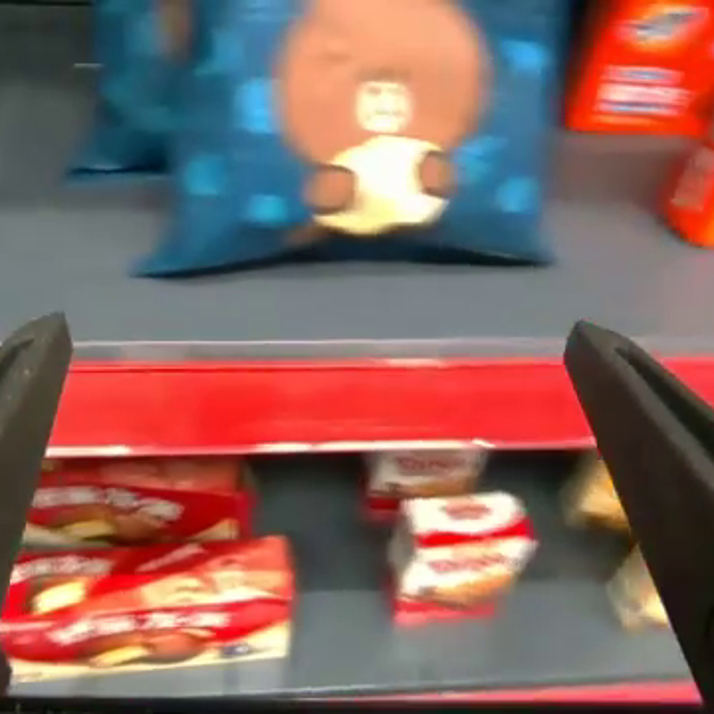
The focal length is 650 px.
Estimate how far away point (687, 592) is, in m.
0.087
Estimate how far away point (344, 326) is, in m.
0.273
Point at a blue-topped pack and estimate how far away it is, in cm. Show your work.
Position in the image: (361, 141)
Endpoints: (177, 137), (548, 137)
Apparent span = 548 − 177 = 371 px
Actual span ≈ 15.5 cm
Distance = focal length × actual span / apparent span = 650 × 15.5 / 371 = 27.2 cm
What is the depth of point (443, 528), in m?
0.510
